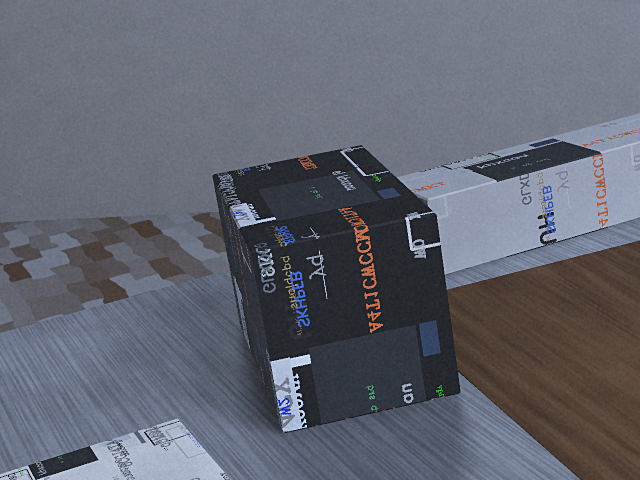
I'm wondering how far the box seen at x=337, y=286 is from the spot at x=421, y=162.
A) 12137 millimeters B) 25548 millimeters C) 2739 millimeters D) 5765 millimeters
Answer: C
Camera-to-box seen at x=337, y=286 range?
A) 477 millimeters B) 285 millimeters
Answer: A
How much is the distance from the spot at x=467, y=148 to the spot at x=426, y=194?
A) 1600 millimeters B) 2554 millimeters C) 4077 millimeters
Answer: B
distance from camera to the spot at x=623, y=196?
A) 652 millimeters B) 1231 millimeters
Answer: A
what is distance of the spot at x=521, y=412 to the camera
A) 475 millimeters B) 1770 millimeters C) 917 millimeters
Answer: A
